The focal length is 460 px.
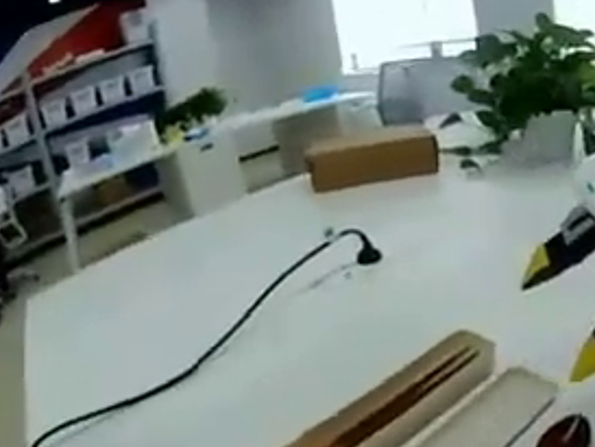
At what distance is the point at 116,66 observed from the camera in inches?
163.05

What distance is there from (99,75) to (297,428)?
177.08 inches

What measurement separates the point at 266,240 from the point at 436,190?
1.164 feet

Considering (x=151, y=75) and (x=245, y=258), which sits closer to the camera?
(x=245, y=258)

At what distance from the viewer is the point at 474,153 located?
3.530ft

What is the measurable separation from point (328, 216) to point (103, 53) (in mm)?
4091

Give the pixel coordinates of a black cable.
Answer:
(188, 369)

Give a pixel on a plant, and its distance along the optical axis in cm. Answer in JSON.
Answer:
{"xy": [550, 73], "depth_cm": 91.2}

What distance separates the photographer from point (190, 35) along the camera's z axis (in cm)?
438.8

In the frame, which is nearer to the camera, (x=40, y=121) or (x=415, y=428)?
(x=415, y=428)

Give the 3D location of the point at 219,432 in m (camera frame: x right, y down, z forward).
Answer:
(-0.083, 0.196, 0.411)

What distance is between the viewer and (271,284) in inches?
27.15

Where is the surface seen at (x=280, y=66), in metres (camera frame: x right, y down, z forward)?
(-0.249, -1.723, 4.893)

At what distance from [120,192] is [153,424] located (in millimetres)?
3979

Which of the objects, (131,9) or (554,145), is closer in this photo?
(554,145)

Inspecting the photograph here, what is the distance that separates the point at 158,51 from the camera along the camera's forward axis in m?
4.26

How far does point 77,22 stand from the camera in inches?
155.11

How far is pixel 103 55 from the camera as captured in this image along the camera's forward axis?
3.99 m

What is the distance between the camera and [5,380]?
2103 millimetres
